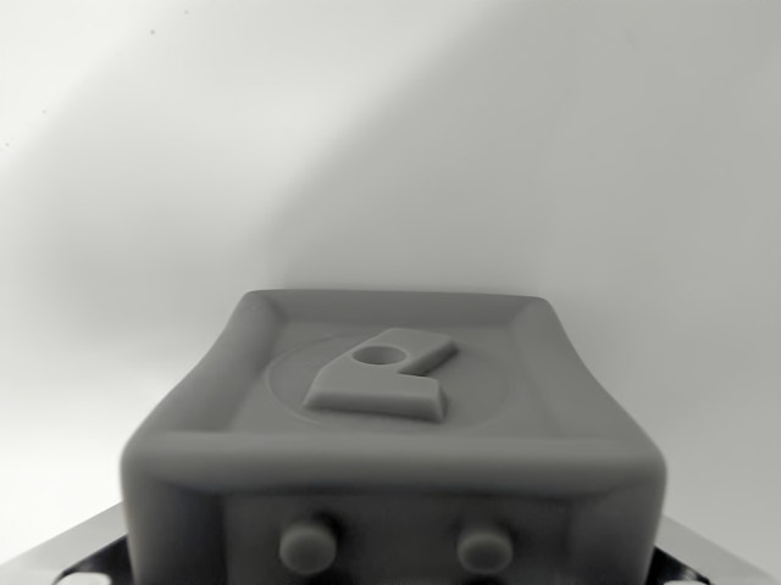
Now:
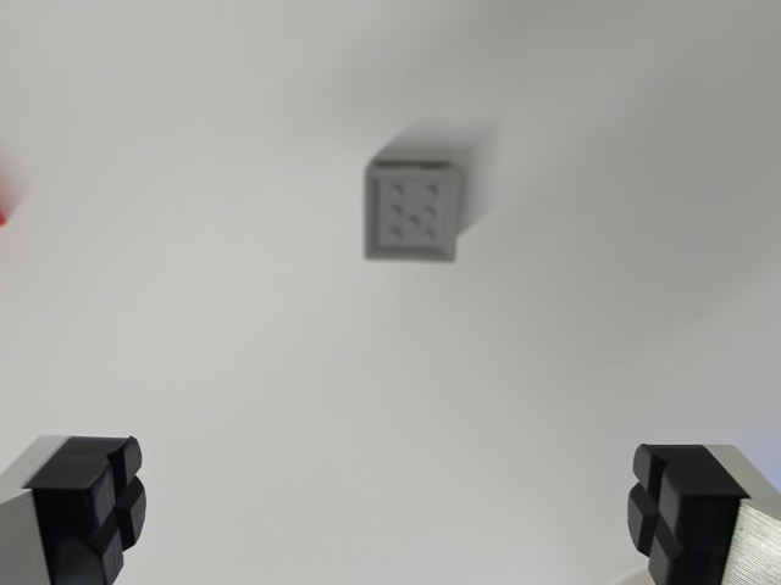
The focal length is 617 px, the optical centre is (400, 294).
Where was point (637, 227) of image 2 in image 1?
out of view
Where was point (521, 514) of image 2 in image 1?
out of view
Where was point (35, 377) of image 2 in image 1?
out of view
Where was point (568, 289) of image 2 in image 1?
out of view
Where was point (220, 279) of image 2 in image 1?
out of view
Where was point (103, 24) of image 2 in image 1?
out of view
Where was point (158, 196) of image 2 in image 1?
out of view
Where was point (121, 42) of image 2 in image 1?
out of view
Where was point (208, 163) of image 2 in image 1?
out of view
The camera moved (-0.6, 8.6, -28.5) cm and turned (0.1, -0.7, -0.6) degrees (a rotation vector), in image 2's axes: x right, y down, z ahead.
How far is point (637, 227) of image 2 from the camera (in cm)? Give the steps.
Match in image 1: out of view, so can't triangulate
Depth ≈ 40.9 cm
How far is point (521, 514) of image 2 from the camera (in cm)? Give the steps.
Match in image 1: out of view, so can't triangulate
Depth ≈ 47.6 cm
